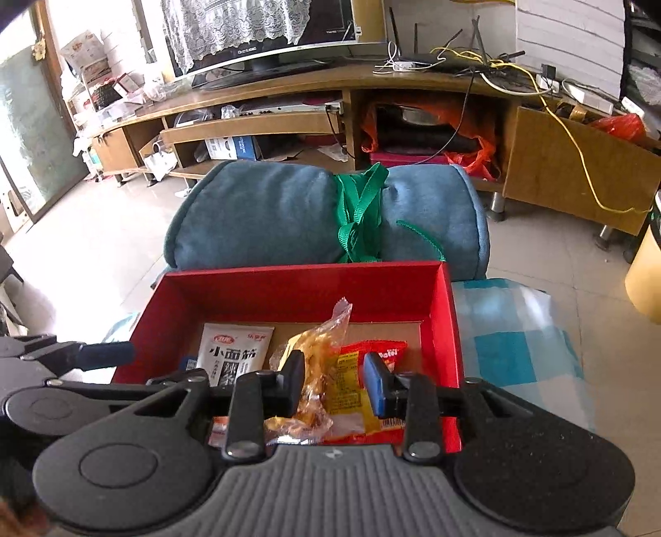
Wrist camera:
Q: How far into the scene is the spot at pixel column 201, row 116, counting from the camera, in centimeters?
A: Maybe 83.9 cm.
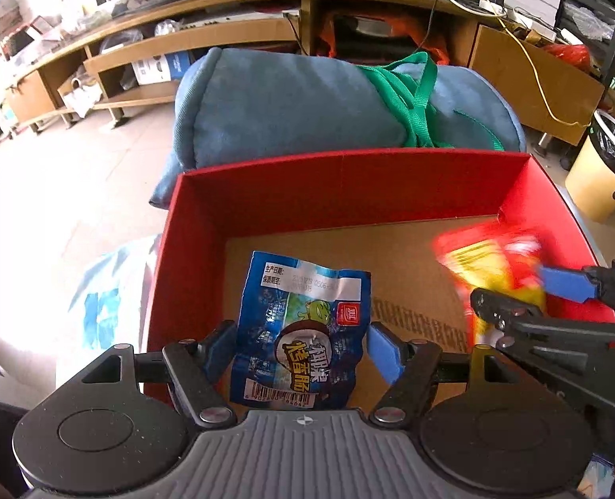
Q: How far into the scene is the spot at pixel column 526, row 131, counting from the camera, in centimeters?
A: Maybe 77.3 cm.
